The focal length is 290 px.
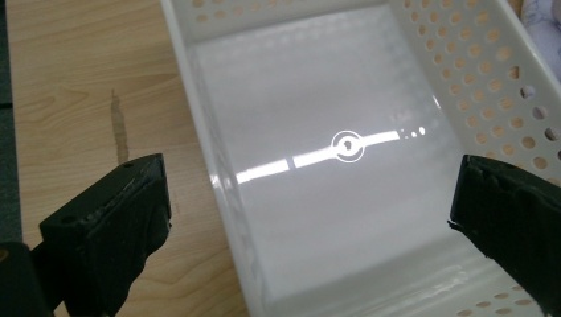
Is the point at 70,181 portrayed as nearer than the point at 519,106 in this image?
No

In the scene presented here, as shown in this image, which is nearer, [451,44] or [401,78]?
[451,44]

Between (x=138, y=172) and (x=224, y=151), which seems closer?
(x=138, y=172)

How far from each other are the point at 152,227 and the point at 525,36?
0.772 ft

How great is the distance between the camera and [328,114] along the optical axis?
0.241 metres

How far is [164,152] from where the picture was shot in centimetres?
22.3

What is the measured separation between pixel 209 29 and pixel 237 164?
4.70 inches

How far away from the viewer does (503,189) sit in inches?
2.79

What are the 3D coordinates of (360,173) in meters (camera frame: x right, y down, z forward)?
(0.064, 0.012, 0.230)

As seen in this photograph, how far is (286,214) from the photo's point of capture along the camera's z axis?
216mm

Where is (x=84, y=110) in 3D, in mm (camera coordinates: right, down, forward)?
(-156, -39, 227)

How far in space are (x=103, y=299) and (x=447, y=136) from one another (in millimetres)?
263

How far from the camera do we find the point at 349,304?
0.663ft

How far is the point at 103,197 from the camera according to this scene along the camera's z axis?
0.064 m

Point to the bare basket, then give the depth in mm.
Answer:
[463, 60], 220 mm

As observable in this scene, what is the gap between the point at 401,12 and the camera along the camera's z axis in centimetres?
26.7

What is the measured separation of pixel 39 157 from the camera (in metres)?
0.214

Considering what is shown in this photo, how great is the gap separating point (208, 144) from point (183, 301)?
0.122 meters
